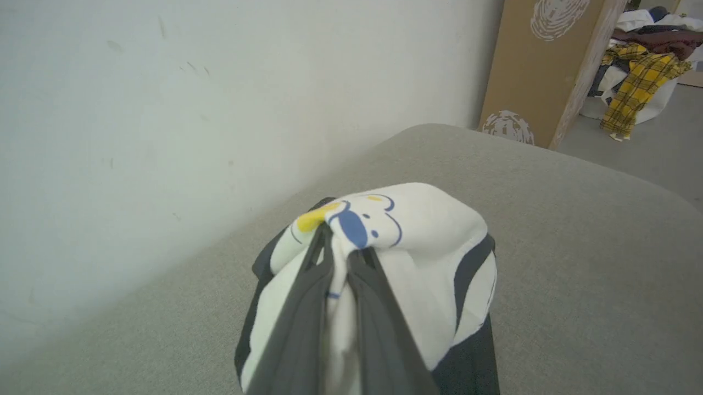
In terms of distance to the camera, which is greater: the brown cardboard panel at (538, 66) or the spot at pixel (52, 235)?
brown cardboard panel at (538, 66)
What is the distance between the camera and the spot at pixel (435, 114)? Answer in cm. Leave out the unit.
86.7
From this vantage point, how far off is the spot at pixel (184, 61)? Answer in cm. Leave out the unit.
38.5
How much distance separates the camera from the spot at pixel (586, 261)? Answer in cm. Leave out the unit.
29.2
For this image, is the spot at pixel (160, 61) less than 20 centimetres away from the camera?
no
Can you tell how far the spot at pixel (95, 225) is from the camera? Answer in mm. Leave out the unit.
402
